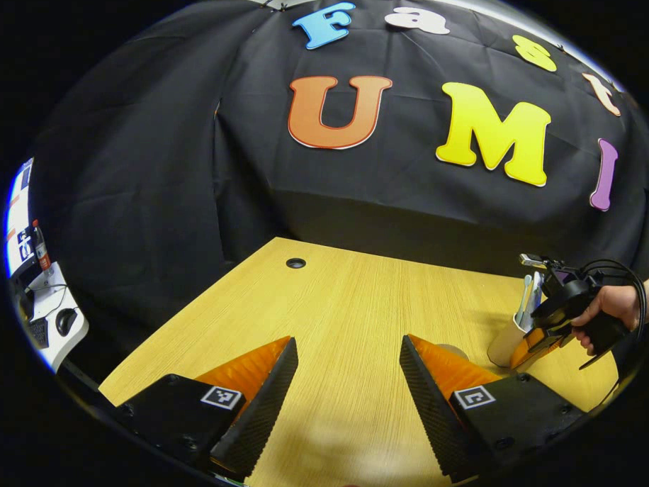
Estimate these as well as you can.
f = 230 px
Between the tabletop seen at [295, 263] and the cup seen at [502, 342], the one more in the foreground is the cup.
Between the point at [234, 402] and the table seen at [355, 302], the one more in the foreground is the point at [234, 402].
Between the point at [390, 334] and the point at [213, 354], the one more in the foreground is the point at [213, 354].
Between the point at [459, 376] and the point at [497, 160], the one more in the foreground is the point at [459, 376].
